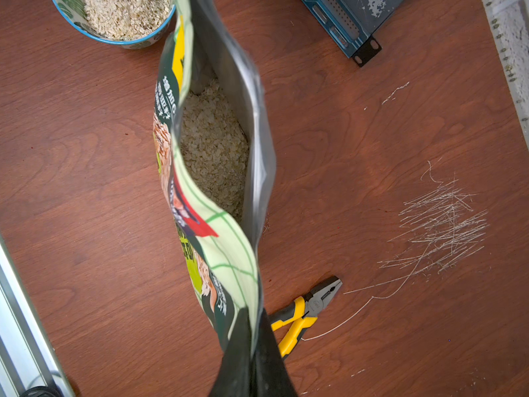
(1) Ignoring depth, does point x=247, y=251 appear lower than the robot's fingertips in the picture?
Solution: no
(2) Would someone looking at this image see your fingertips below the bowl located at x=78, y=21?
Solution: yes
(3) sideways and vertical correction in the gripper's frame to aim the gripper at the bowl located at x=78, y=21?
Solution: 17.6 cm to the left, then 13.3 cm up
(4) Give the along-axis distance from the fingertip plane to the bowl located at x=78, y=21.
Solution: around 20.3 cm
